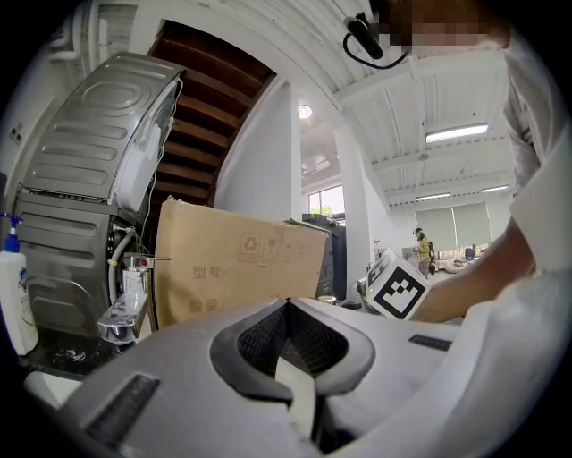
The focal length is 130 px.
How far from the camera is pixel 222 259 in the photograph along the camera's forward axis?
27.1cm

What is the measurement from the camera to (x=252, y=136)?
139.4 cm

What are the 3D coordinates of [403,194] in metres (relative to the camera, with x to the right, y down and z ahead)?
(3.848, -1.114, 3.554)

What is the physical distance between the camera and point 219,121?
120.0 centimetres

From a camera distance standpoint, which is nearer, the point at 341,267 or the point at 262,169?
the point at 262,169

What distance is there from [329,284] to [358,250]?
0.456 m

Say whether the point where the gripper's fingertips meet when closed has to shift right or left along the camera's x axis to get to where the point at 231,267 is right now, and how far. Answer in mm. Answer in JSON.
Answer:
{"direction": "left", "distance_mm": 130}

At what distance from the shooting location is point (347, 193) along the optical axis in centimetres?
142.2

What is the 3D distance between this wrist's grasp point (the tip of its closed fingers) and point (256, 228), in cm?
23.2

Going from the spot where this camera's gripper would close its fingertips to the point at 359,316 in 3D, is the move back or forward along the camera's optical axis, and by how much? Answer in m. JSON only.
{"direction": "back", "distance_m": 0.045}

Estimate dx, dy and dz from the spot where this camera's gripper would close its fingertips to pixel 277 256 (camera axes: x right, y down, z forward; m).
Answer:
(-0.033, 0.024, 0.257)

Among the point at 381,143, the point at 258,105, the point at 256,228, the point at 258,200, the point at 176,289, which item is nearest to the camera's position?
the point at 176,289

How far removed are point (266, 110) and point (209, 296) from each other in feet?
5.951

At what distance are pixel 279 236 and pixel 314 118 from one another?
272.1 centimetres

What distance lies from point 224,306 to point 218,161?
1904mm

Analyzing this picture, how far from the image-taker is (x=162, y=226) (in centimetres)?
22.3

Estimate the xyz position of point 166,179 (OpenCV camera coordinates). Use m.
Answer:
(-1.709, -0.700, 1.487)

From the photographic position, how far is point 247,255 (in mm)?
308

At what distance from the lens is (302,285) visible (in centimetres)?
45.9

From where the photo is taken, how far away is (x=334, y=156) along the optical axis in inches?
118.96

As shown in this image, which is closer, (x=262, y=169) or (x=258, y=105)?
(x=262, y=169)

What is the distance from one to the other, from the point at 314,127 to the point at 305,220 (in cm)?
226.7

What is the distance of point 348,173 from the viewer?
4.709 ft

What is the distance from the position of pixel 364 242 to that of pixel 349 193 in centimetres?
56.8

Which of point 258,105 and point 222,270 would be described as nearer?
point 222,270

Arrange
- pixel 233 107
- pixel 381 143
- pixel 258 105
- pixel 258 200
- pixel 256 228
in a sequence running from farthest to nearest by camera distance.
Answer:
1. pixel 381 143
2. pixel 258 105
3. pixel 233 107
4. pixel 258 200
5. pixel 256 228

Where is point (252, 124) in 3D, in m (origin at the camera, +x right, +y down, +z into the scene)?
(-0.443, -1.349, 1.475)
